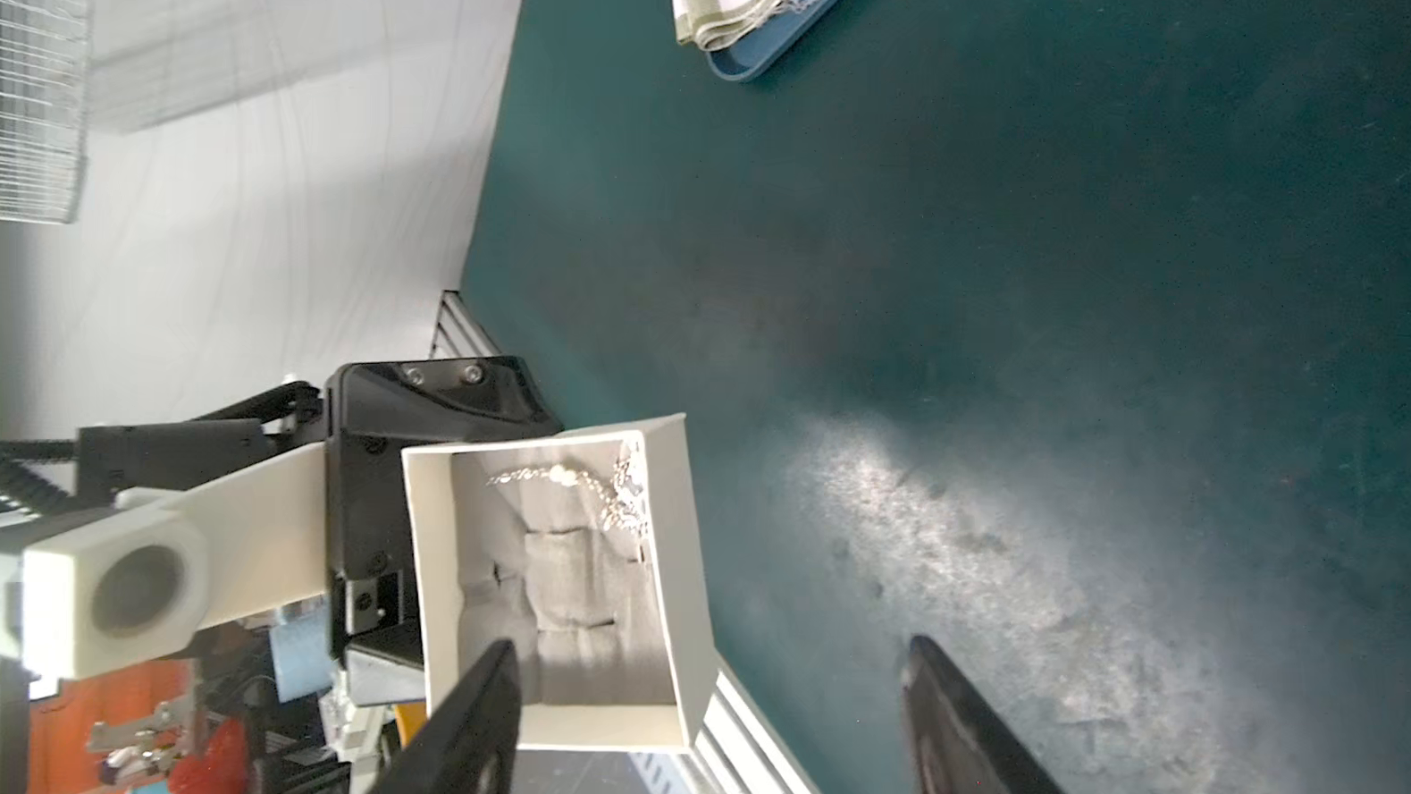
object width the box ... 7.9cm.
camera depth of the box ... 17.3cm.
